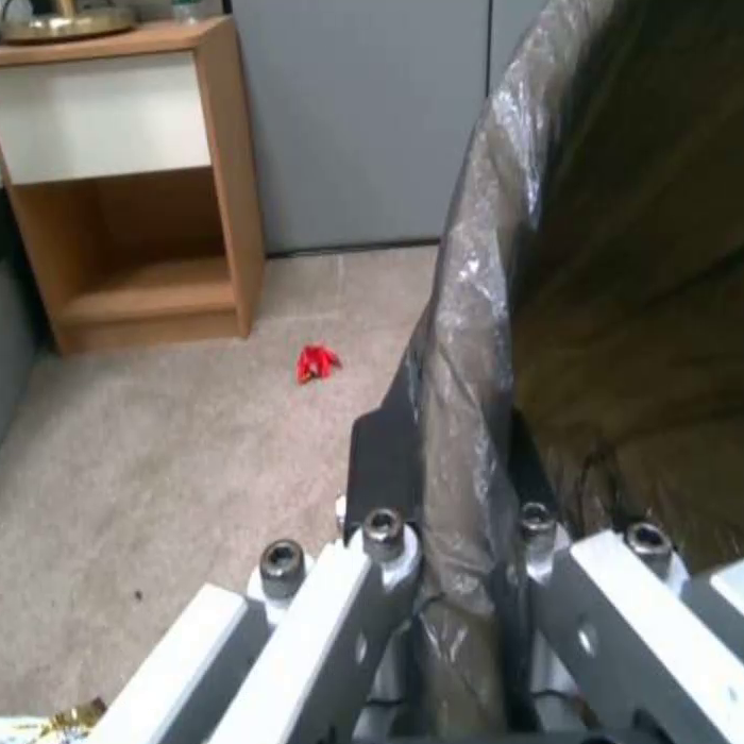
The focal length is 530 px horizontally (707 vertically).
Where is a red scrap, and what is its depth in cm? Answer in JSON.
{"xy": [317, 362], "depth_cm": 102.9}
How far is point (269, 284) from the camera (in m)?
1.310
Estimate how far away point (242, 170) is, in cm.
118.5
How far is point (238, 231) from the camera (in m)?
1.103
